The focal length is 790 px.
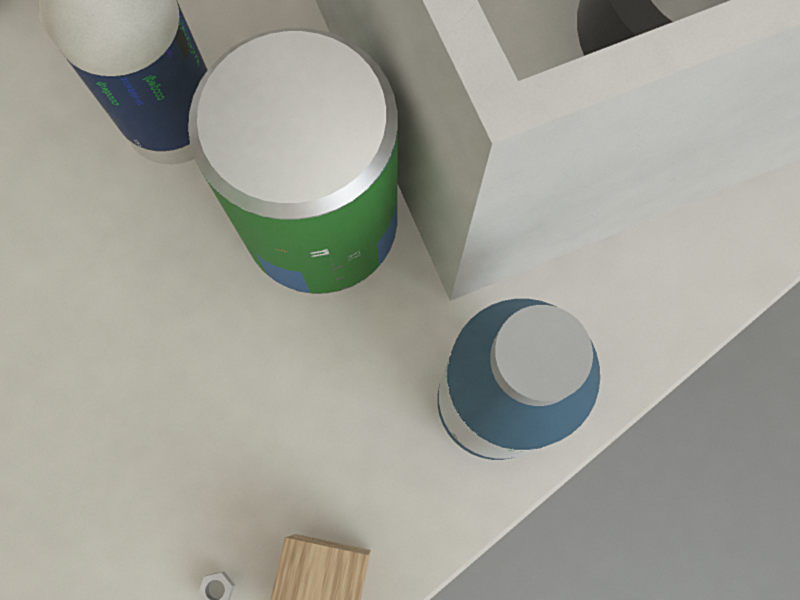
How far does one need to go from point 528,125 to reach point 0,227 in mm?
285

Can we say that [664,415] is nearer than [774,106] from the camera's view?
No

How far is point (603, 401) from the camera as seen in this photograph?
36.1 centimetres

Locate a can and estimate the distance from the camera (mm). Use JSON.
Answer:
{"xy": [301, 155], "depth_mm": 271}

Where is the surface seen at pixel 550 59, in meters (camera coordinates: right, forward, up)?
(0.076, 0.400, 0.122)

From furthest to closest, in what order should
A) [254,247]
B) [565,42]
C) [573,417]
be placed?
[565,42] > [254,247] > [573,417]

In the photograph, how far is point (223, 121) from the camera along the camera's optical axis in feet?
0.898

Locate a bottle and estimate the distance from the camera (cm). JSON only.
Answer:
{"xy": [518, 379], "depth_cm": 23.9}

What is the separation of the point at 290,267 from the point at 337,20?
0.125 meters

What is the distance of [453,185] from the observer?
0.270 meters

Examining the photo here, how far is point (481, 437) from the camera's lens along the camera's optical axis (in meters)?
0.283

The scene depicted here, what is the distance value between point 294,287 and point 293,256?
5.2cm

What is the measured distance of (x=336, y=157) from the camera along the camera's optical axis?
27.1cm

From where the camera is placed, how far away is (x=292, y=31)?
0.927 ft

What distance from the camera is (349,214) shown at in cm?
28.2

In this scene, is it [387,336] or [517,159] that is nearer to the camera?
[517,159]

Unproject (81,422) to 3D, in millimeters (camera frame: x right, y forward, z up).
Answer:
(-145, 357, -56)

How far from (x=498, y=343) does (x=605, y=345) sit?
0.463 ft

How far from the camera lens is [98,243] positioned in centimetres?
37.8
